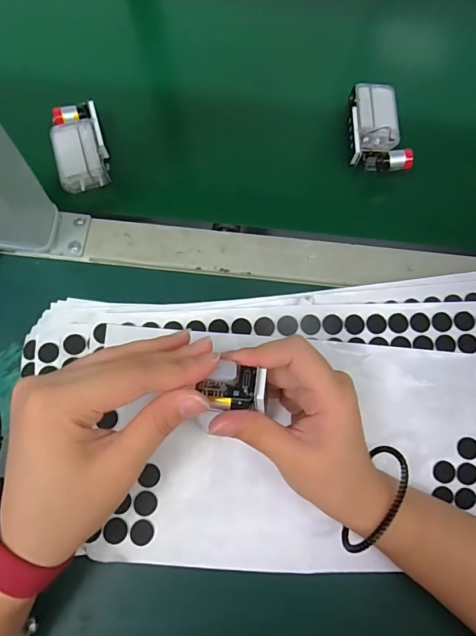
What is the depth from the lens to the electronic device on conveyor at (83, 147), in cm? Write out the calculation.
Edges: (69, 105), (88, 191)
Physical size parallel to the image plane ≈ 7.6 cm
Size in the image = sqrt((88 - 69)^2 + (191 - 105)^2) = 88 px
Focal length ≈ 400 px
Distance from the camera = focal length * physical size / size in the image = 400 * 7.6 / 88 = 34.5 cm
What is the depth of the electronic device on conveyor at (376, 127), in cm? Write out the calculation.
Edges: (380, 84), (380, 172)
Physical size parallel to the image plane ≈ 8.0 cm
Size in the image = 172 - 84 = 88 px
Distance from the camera = focal length * physical size / size in the image = 400 * 8.0 / 88 = 36.4 cm
